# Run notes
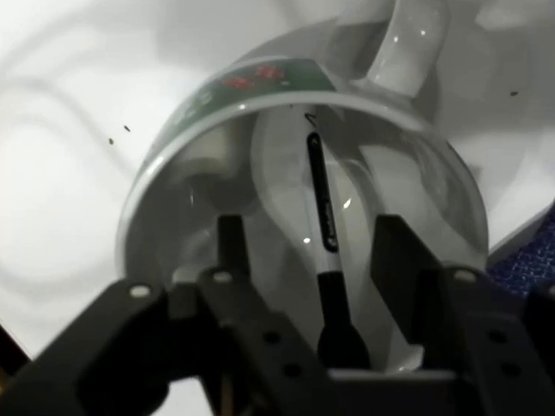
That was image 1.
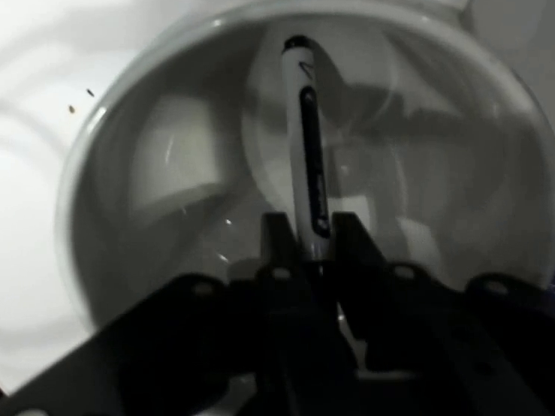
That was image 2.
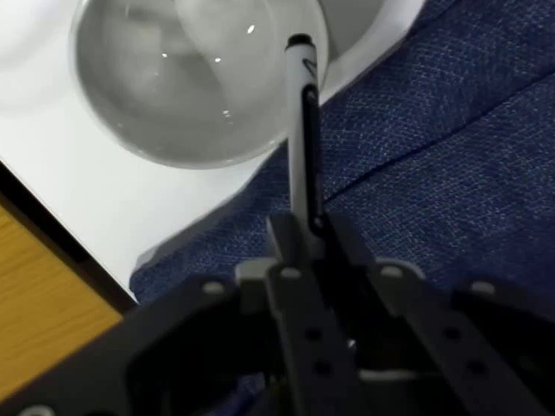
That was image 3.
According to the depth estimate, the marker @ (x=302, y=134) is 164 millimeters from the camera.
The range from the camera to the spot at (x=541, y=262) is 406 millimeters.
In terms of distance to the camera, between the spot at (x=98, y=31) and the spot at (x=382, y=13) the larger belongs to the spot at (x=382, y=13).
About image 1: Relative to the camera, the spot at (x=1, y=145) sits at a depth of 248 millimeters.
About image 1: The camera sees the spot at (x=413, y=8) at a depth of 174 millimeters.
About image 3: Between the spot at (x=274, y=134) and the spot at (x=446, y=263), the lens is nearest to the spot at (x=274, y=134).
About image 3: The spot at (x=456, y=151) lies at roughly 367 millimeters from the camera.
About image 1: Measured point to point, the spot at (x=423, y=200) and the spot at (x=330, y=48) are 71 millimeters apart.
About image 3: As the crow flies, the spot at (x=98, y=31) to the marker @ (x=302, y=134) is 176 millimeters.
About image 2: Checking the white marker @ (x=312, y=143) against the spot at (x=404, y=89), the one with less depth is the white marker @ (x=312, y=143).
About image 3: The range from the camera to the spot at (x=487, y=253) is 401 millimeters.
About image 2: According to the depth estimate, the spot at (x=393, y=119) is 207 millimeters from the camera.
